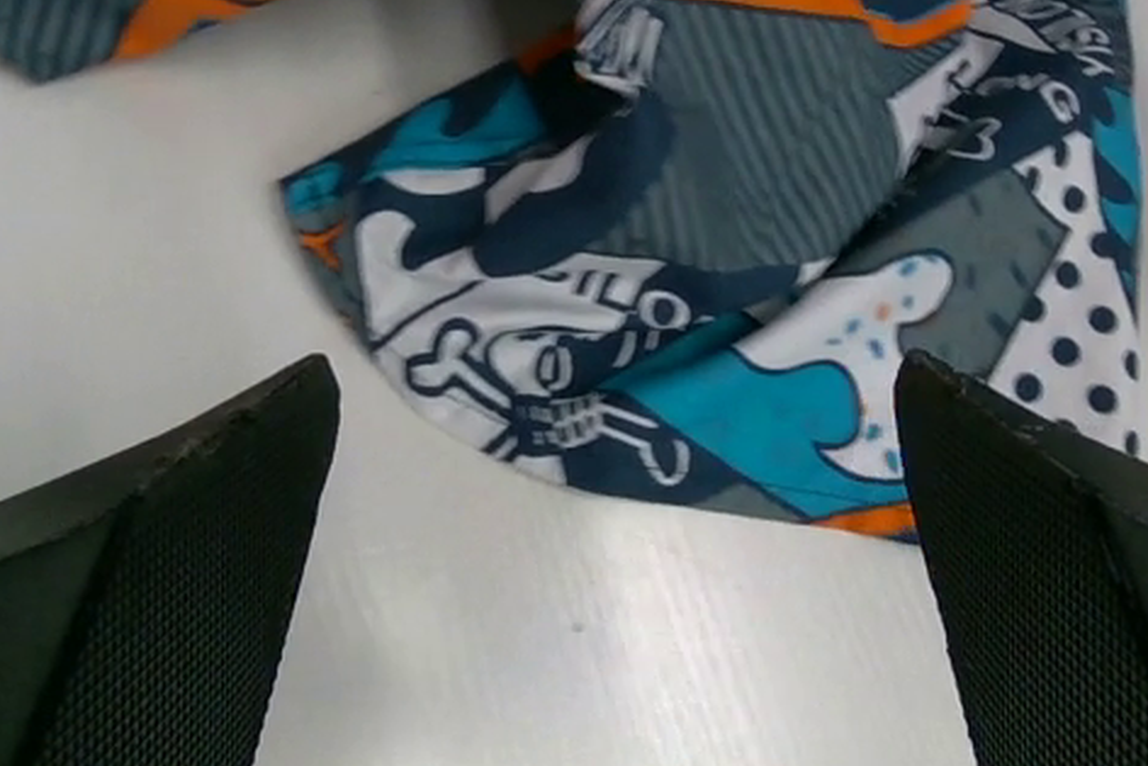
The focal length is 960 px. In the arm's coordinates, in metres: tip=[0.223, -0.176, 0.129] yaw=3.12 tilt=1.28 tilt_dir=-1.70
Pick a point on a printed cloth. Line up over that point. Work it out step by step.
Printed cloth: pixel (818, 142)
Spot straight below the gripper: (463, 485)
Gap right in the image: about 0.089 m
Gap up in the image: about 0.095 m
Image right, in the arm's axes = (cos(yaw), sin(yaw)) = (cos(3.12), sin(3.12)) = (-1.000, 0.022)
Image up, in the arm's axes = (-sin(yaw), cos(yaw)) = (-0.022, -1.000)
Move = gap right * image right + gap up * image up = 0.089 * (-1.000, 0.022) + 0.095 * (-0.022, -1.000) = (-0.091, -0.093) m
Target = tip + move = (0.223, -0.176) + (-0.091, -0.093) = (0.132, -0.269) m
Length of the move = sqrt((-0.091)^2 + (-0.093)^2) = 0.130 m
Lined up to begin with (within 0.02 m)? 0.130 >= 0.02, so no
